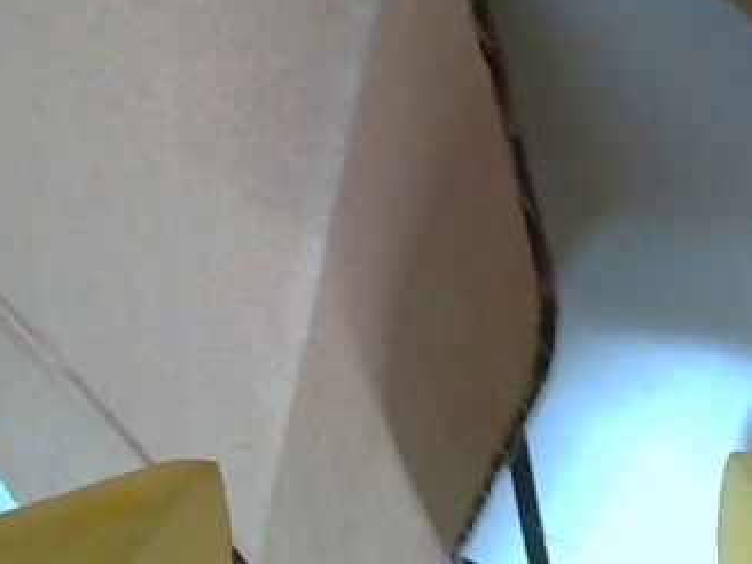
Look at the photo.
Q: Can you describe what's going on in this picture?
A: A close-up view shows a piece of brown cardboard with creases and a dark, corrugated cut edge, filling much of the frame. Behind it is a pale surface with a dark strip running across part of it. Two yellow gripper fingers poke in at the lower left and lower right.
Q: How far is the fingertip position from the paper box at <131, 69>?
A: 85 millimeters.
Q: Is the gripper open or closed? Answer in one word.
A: Open
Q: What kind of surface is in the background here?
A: It is a smooth, pale white or bluish-grey surface with some soft shadows.
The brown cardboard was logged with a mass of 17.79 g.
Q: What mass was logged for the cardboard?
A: 17.79 g
